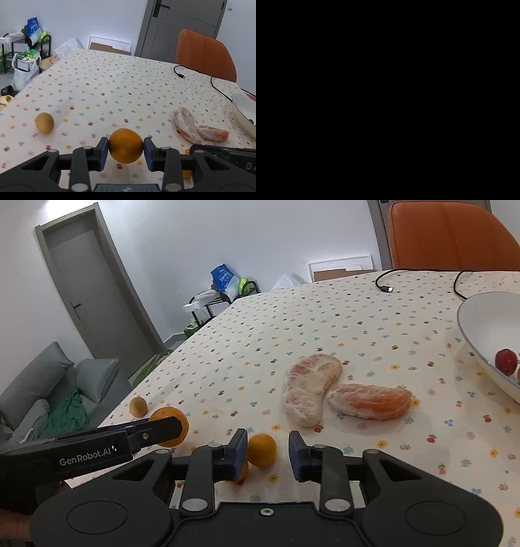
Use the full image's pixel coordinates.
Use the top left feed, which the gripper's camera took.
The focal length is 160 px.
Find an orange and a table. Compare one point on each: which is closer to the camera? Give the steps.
Orange: pixel (126, 145), depth ~ 13.7 cm
Table: pixel (107, 79), depth ~ 36.5 cm
Compare the depths: 13.7 < 36.5
Closer: orange
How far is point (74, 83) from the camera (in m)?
0.321
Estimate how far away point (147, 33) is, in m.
1.635
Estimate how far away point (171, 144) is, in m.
0.233
